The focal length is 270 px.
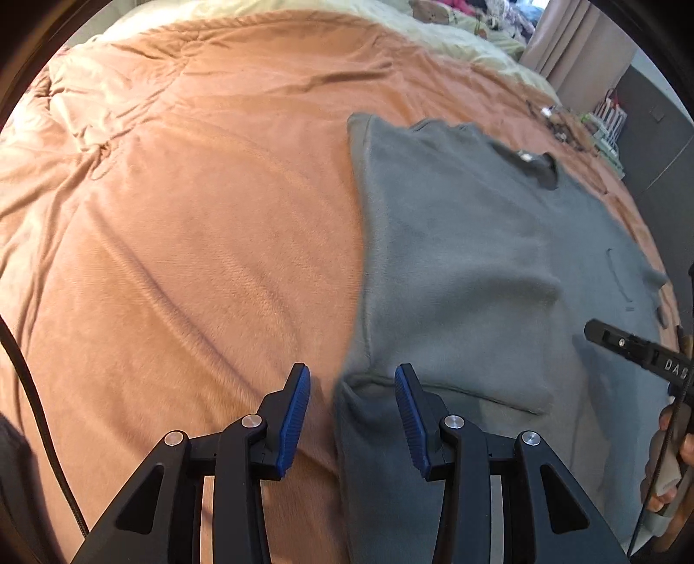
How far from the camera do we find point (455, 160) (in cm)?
22.1

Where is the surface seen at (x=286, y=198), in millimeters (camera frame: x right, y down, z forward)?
(-43, -73, 176)

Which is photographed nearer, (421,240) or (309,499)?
(309,499)

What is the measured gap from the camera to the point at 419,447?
6.7cm

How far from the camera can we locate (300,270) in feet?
0.51

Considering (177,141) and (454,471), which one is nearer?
(454,471)

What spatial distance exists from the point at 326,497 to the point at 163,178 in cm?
25.3

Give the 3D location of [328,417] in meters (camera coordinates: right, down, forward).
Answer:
(-0.010, 0.057, 0.123)

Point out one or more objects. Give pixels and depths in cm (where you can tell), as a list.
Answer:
- orange blanket (195, 239): 15.0 cm
- grey T-shirt (476, 260): 17.0 cm
- curtain (564, 42)

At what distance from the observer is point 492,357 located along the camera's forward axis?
0.465 feet

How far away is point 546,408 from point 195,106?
0.44 metres

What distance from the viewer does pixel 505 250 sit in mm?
182

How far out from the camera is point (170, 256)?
142mm

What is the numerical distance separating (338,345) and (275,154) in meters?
0.17

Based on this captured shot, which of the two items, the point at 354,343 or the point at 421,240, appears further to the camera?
the point at 421,240

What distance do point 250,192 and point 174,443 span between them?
0.548 ft

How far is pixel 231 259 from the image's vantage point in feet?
0.49

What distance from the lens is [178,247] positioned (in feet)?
0.48
